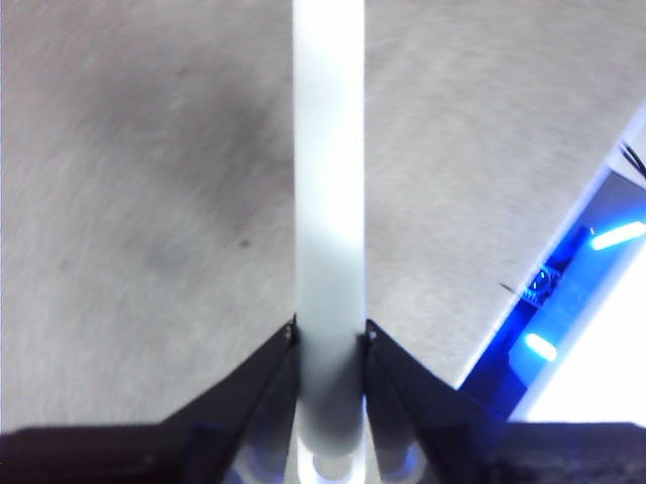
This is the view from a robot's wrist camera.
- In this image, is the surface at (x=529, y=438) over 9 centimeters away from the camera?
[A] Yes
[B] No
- [B]
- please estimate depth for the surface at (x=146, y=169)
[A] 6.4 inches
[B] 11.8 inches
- [B]
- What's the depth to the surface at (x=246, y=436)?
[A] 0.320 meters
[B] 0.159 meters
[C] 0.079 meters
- [C]
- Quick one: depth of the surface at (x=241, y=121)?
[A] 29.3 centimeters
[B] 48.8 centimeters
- [A]
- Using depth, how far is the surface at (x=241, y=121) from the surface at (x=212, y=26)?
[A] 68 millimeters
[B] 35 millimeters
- [A]
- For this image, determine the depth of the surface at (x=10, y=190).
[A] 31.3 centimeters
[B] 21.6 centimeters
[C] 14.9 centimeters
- [A]
